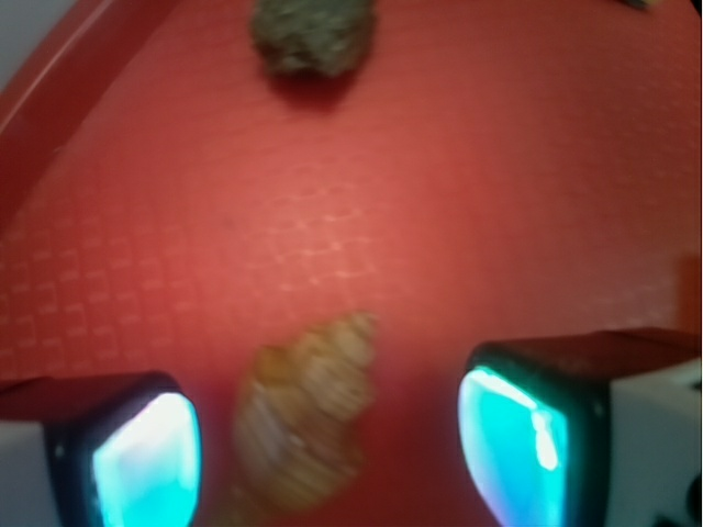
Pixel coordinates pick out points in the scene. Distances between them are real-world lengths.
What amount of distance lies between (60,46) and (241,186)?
7.0 centimetres

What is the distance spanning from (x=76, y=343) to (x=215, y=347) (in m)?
0.041

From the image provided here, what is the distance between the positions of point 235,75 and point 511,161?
3.61 inches

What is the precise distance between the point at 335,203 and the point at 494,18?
8.8 centimetres

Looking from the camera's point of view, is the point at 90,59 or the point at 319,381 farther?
the point at 90,59

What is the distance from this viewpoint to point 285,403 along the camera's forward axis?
73 mm

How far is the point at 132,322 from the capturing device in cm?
10.2

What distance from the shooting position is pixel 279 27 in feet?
0.305

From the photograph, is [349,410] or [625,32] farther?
[625,32]

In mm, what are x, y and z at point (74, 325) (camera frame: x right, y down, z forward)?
(-76, 17, 101)

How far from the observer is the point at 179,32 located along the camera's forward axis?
0.376ft

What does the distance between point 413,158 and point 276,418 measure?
0.083m

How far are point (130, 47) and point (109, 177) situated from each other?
0.045m

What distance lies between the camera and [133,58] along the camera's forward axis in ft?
0.371

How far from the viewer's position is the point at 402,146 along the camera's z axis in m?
0.112

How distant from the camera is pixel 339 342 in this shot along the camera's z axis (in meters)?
0.079

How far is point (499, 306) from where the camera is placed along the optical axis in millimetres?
105

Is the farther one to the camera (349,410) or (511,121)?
(511,121)

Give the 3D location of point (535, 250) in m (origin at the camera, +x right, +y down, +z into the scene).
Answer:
(0.061, -0.005, 0.108)

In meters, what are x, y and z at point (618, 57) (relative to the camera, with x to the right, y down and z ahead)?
(0.104, -0.077, 0.119)

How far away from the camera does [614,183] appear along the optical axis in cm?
11.2
